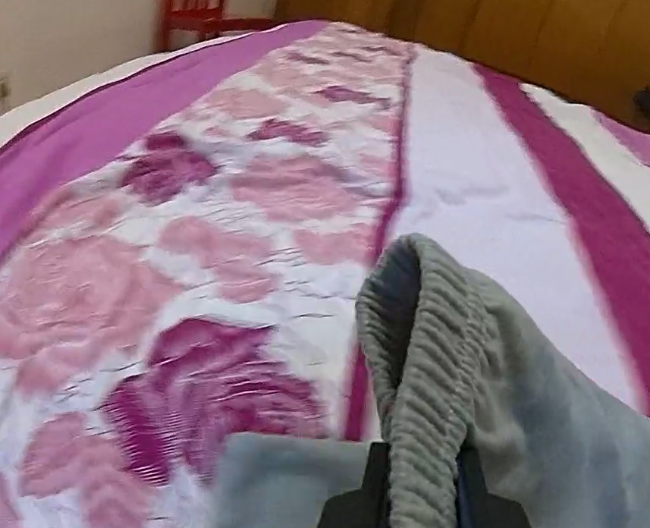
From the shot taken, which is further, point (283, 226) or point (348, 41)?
point (348, 41)

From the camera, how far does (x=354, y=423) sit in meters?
0.236

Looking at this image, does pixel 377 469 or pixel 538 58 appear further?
pixel 538 58

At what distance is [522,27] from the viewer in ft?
7.759

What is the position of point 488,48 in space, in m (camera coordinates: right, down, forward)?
(0.922, -1.359, 2.505)

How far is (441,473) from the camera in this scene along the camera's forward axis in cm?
9.1

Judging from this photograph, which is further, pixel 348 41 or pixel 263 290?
pixel 348 41

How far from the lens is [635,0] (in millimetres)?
2013

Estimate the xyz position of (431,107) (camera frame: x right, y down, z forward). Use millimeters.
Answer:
(165, -264, 727)

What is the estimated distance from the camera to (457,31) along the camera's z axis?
2.567m

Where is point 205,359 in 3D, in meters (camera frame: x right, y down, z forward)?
(-0.070, 0.052, 0.256)

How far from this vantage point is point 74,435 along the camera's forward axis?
212 millimetres

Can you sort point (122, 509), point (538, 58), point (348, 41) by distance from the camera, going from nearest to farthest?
point (122, 509), point (348, 41), point (538, 58)

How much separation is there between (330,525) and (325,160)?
1.306 ft

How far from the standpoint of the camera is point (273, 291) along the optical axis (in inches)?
11.76

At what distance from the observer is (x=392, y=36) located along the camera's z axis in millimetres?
2921

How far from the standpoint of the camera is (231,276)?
0.307 meters

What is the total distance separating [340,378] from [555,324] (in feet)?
0.612

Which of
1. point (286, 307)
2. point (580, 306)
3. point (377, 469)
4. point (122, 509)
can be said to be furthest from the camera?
point (580, 306)

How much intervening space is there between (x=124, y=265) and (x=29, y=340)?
0.081m

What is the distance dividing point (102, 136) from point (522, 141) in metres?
0.632

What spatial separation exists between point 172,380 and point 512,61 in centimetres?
286.4

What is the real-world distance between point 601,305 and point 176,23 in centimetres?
218.3
